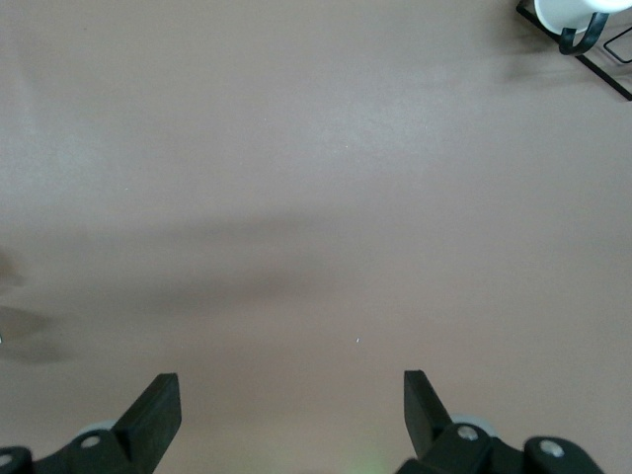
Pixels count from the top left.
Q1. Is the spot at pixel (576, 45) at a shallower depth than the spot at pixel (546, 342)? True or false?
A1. True

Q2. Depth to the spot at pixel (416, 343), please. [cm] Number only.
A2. 63.1

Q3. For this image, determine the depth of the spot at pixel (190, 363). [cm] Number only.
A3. 64.1

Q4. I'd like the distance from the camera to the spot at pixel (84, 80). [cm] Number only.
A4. 55.1

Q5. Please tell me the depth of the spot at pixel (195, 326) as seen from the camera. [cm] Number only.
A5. 62.7

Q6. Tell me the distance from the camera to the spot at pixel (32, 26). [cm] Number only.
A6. 53.7

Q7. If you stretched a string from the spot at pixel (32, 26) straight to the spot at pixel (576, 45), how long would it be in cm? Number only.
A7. 71.3

